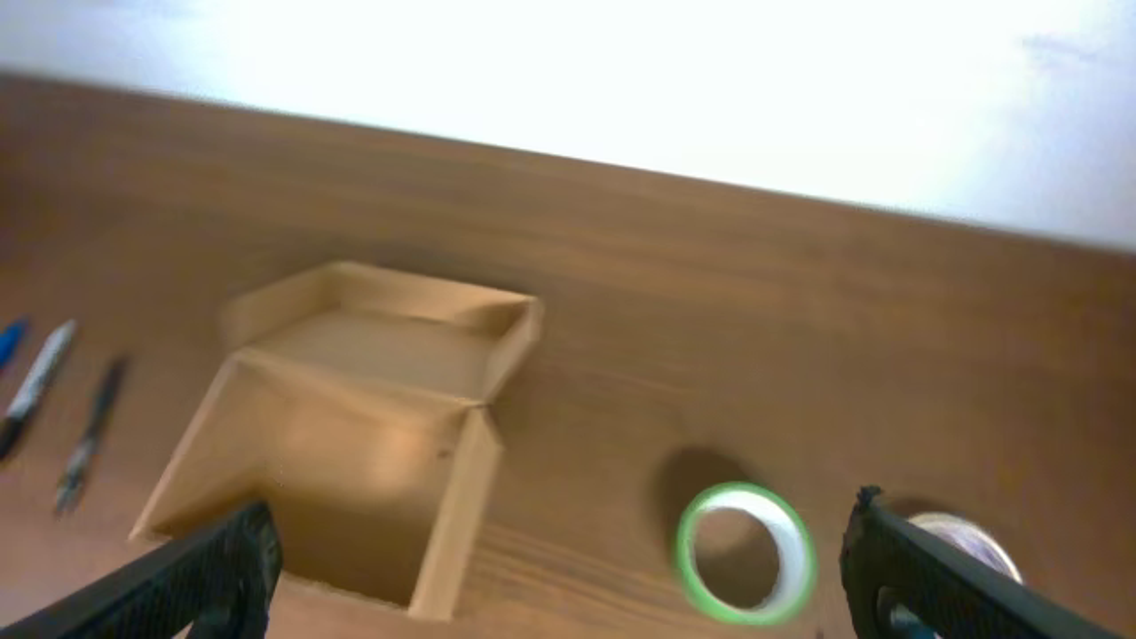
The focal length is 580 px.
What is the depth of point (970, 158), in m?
0.503
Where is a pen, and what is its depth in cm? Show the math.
Pixel: (73, 480)
Edge pixels: (58, 514), (124, 356)
Apparent span = √((124 − 58)² + (514 − 356)²) = 171 px
Real span ≈ 14.0 cm
Distance from the camera = focal length × real span / apparent span = 580 × 14.0 / 171 = 47.5 cm
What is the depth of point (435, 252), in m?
0.576
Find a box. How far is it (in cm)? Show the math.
Pixel: (341, 432)
Edge pixels: (290, 578), (384, 270)
Apparent span = √((384 − 290)² + (578 − 270)²) = 322 px
Real span ≈ 26.6 cm
Distance from the camera = focal length × real span / apparent span = 580 × 26.6 / 322 = 47.9 cm
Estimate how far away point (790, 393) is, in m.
0.491
